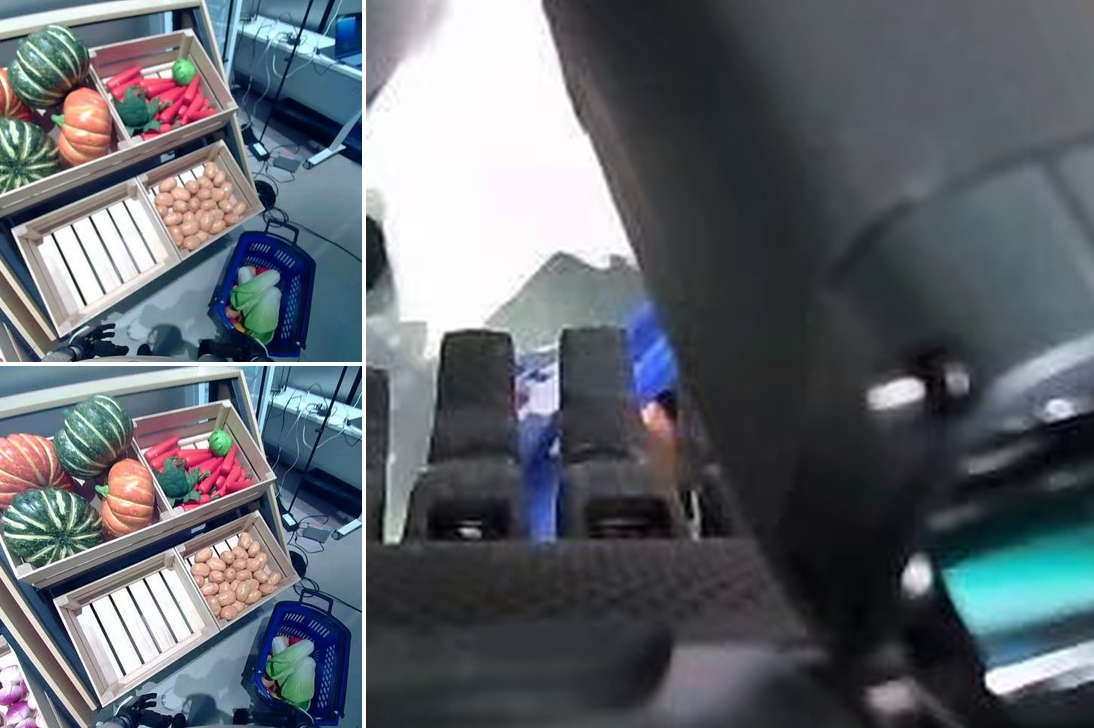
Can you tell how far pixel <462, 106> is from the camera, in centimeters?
Estimated at 61 cm.
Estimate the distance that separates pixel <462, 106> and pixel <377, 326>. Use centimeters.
About 15 cm apart.
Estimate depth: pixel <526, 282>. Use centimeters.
Depth: 63 cm.
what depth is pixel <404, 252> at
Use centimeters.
Roughly 60 cm from the viewpoint.
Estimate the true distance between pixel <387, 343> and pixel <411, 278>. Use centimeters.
Close to 4 cm.
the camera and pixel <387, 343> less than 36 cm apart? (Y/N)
N.
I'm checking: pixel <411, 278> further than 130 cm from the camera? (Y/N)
N.
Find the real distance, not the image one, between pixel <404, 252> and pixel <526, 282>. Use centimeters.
Best guess: 8 cm.
